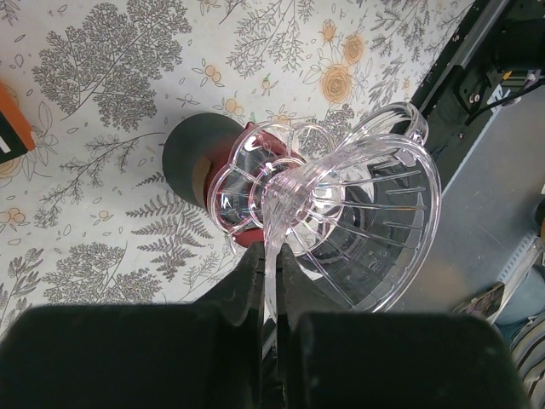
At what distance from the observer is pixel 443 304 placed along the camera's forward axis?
2.083 feet

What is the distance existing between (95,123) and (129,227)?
0.098 m

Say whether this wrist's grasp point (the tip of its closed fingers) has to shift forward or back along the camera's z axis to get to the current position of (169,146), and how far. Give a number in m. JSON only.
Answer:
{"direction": "forward", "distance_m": 0.155}

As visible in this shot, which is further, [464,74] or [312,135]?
[464,74]

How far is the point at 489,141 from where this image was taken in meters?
0.538

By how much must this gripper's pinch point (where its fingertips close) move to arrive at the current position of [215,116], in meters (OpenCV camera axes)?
(-0.053, -0.106, 0.168)

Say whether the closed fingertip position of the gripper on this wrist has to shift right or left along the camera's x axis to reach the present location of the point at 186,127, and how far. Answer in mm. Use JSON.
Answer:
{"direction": "left", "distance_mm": 77}

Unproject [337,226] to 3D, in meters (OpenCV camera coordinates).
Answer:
(0.042, 0.012, 0.220)

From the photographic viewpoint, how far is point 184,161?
292 mm

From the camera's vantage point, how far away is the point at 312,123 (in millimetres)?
373

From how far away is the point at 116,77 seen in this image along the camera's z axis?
0.892 feet

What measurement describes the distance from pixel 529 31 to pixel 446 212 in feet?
0.885

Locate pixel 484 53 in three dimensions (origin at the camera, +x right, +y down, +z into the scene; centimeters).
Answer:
(29.4, -21.5, 45.7)

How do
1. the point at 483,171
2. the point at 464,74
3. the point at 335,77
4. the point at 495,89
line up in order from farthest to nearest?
the point at 483,171, the point at 495,89, the point at 464,74, the point at 335,77

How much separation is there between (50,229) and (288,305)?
284mm

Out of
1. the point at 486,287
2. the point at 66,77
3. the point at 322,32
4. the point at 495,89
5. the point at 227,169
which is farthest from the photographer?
the point at 486,287

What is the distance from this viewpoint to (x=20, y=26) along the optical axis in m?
0.235

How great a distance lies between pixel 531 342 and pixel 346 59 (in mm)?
837

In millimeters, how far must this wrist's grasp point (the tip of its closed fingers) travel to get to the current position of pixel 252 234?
101

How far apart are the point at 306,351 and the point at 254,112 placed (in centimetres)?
32.3

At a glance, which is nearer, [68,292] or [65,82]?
[65,82]

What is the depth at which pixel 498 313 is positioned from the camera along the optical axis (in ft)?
2.493

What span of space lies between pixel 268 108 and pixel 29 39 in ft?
0.664

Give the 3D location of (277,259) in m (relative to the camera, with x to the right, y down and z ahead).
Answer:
(0.001, 0.019, 0.120)

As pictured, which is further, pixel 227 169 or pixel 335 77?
pixel 335 77

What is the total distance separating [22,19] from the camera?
23.4 centimetres

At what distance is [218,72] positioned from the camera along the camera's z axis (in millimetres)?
309
